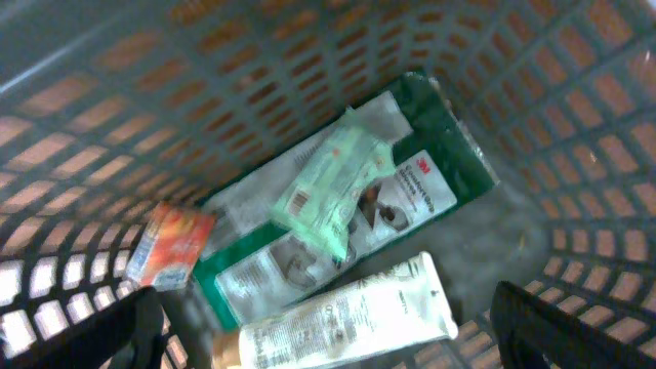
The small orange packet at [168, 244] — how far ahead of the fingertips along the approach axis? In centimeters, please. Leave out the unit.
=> 16.0
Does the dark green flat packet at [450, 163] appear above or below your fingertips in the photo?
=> above
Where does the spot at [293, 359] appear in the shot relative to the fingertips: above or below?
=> below
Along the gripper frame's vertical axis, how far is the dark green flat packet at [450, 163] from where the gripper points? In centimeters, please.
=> down by 5.2
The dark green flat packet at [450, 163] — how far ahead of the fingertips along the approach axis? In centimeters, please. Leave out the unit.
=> 23.1
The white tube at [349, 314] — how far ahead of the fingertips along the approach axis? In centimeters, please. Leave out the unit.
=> 14.6
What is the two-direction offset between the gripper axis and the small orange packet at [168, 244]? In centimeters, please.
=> left by 13.7 and down by 9.8
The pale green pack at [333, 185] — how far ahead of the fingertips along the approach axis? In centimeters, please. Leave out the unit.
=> 19.0
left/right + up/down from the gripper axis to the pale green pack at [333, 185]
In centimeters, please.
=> right by 0.4 and down by 5.6
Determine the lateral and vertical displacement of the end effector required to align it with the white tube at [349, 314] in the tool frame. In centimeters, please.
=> right by 1.8 and down by 16.3
